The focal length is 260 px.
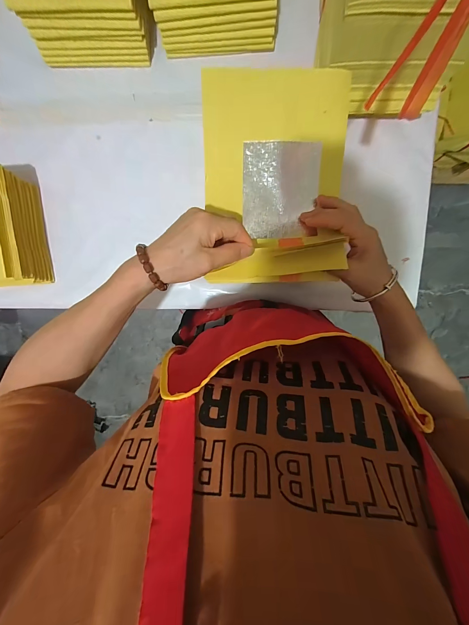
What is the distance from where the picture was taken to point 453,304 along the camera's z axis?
1.392 metres

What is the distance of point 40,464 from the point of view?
0.627 ft

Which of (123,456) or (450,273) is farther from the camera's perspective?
(450,273)

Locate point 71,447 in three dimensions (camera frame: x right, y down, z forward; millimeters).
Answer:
(-136, 113, 221)

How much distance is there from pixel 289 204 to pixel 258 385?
0.722ft

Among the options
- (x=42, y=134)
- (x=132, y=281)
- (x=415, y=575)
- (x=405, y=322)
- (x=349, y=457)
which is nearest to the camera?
(x=415, y=575)

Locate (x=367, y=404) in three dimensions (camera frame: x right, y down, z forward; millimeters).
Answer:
(97, 67, 193)

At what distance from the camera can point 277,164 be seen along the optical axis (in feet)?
1.007

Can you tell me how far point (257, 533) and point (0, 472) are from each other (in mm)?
178

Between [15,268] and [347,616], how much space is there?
50.9cm

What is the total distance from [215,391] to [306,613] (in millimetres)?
118

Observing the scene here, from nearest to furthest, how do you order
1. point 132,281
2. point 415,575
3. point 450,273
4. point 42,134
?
1. point 415,575
2. point 132,281
3. point 42,134
4. point 450,273

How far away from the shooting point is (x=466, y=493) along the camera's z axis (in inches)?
7.50

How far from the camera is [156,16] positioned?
1.147 feet

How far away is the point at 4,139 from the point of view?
443mm

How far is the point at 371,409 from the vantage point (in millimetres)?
189

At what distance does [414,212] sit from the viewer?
1.413 ft

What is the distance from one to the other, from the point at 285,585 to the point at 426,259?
5.337 ft

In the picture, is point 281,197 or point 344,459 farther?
point 281,197

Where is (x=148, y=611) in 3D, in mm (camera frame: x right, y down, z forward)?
(-38, 132, 117)

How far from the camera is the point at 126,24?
354 mm

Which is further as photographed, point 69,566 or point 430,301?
point 430,301

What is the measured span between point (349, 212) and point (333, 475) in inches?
10.58
